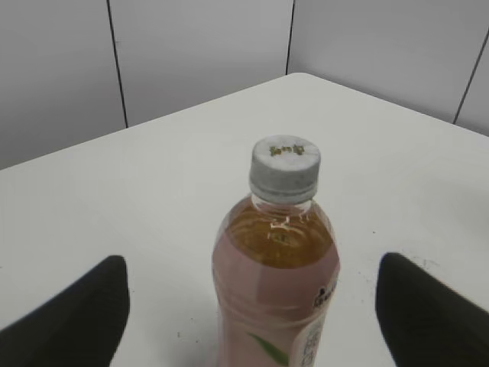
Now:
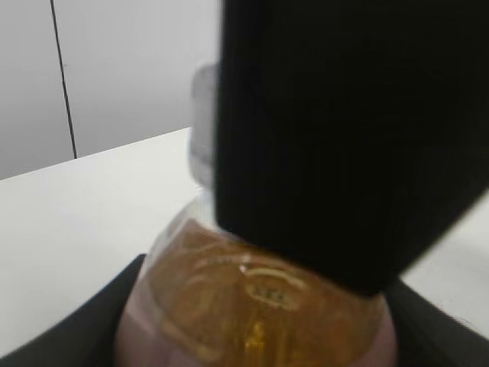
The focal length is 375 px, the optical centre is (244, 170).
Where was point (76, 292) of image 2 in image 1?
[153, 231]
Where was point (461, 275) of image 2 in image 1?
[439, 228]
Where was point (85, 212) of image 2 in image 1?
[151, 173]
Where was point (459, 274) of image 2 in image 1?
[437, 228]
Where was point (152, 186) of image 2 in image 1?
[198, 152]
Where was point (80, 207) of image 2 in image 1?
[146, 168]
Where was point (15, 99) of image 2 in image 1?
[82, 73]
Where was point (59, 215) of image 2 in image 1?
[132, 175]
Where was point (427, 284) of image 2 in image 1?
[410, 234]
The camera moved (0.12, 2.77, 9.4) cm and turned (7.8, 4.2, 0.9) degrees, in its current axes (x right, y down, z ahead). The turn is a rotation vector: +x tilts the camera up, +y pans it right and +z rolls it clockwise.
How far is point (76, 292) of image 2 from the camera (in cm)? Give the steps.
Match in image 1: (153, 231)
Lens distortion: small
Without the rotation = (153, 231) rotated by (-7.8, -4.2, -0.9) degrees = (121, 289)
Parallax in x = 121 - 76 = 45 px
Pixels from centre = 121 - 244 = -123 px
Depth = (focal length × move right - pixels from centre × move ahead) / parallax = (375 × 0.12 - (-123) × 9.4) / 45 = (45 - (-1156.2)) / 45 = 1201.2 / 45 = 26.7 cm
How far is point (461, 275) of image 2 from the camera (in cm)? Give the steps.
Match in image 1: (439, 228)
Lens distortion: small
Without the rotation = (439, 228) rotated by (-7.8, -4.2, -0.9) degrees = (412, 276)
Parallax in x = 412 - 461 = -49 px
Pixels from centre = 412 - 244 = 168 px
Depth = (focal length × move right - pixels from centre × move ahead) / parallax = (375 × 0.12 - 168 × 9.4) / (-49) = (45 - 1579.2) / (-49) = -1534.2 / (-49) = 31.3 cm
